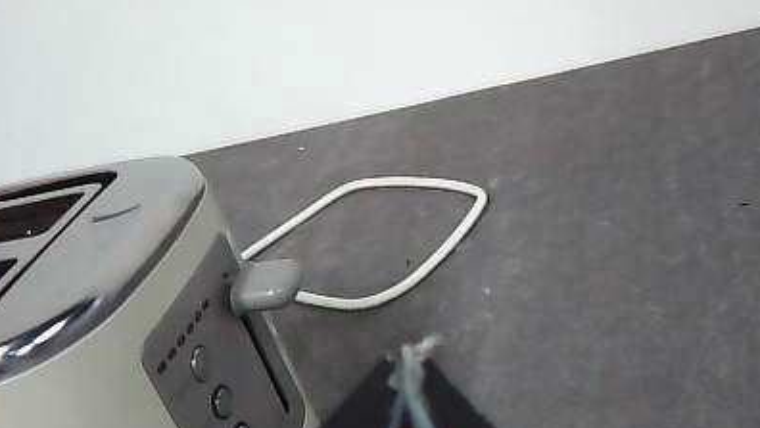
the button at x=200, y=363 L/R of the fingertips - Left
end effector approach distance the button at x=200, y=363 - 18 cm
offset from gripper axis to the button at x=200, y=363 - 9 cm to the left, 11 cm down
